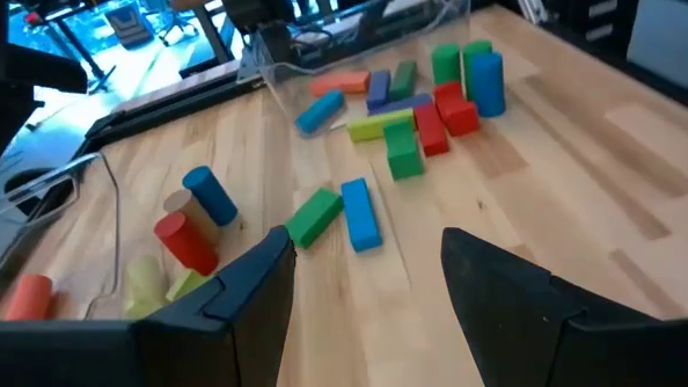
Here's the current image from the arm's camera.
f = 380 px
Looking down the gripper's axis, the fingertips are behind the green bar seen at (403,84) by 38 cm.
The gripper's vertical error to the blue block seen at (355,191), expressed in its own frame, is 7 cm down.
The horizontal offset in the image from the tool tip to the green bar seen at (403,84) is 7 cm right.
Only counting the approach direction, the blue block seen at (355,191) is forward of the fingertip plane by 23 cm.
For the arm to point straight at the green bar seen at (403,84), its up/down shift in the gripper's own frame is 1 cm up.
